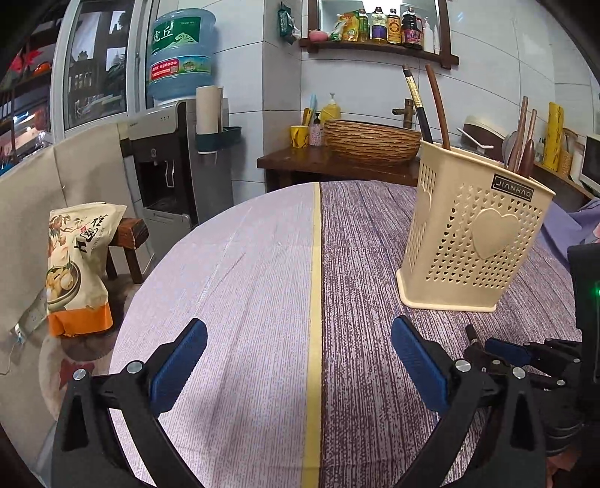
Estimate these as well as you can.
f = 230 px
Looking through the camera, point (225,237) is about 12.5 inches away.
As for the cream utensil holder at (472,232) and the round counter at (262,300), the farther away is the round counter.
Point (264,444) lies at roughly 4.3 inches from the camera.
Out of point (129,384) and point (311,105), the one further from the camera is point (311,105).
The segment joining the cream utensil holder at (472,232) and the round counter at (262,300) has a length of 8.0 inches.
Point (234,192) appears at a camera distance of 38.7 inches.
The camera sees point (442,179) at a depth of 5.5 inches.
